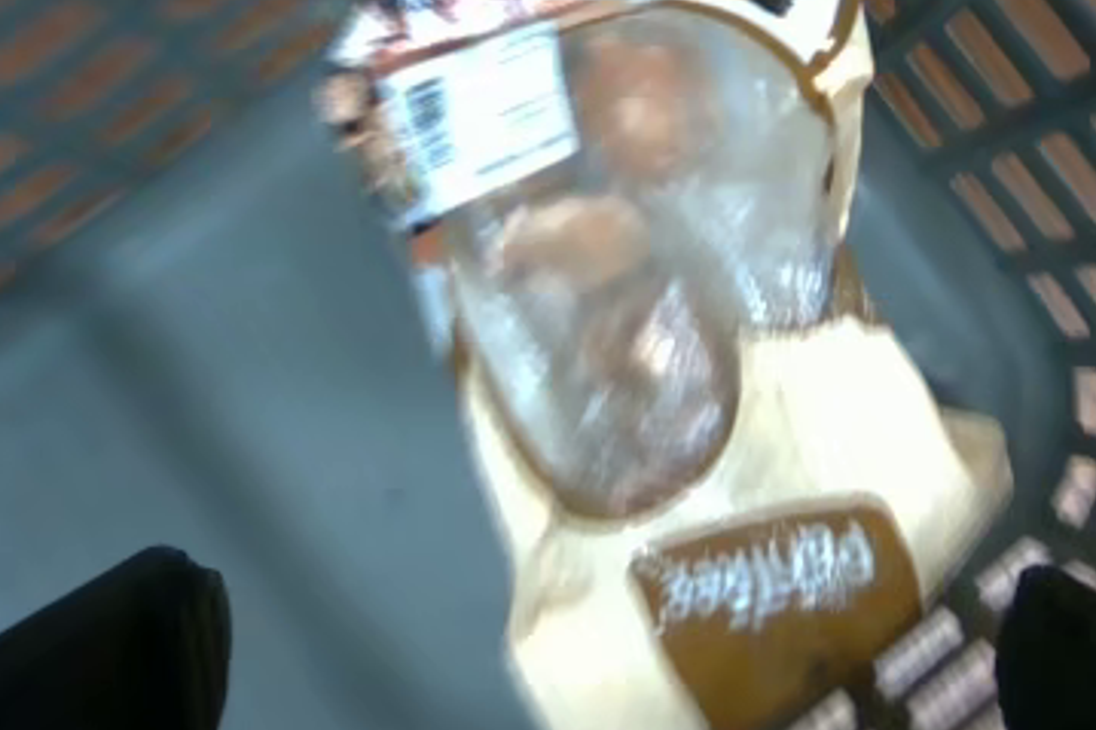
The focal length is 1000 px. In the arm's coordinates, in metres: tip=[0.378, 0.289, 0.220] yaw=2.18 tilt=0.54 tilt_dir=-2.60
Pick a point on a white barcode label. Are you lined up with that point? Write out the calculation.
White barcode label: at (474, 105)
Going straight down, the gripper lands at: (573, 442)
Gap right in the image ~ -0.027 m
Gap up in the image ~ 0.086 m
Image right, in the arm's axes = (cos(yaw), sin(yaw)) = (cos(2.18), sin(2.18)) = (-0.572, 0.820)
Image up, in the arm's axes = (-sin(yaw), cos(yaw)) = (-0.820, -0.572)
Move = gap right * image right + gap up * image up = -0.027 * (-0.572, 0.820) + 0.086 * (-0.820, -0.572) = (-0.055, -0.071) m
Goal = tip + move = (0.378, 0.289) + (-0.055, -0.071) = (0.323, 0.218) m
Distance to move = sqrt((-0.055)**2 + (-0.071)**2) = 0.090 m
Lined up (within 0.02 m)? 0.090 >= 0.02, so no
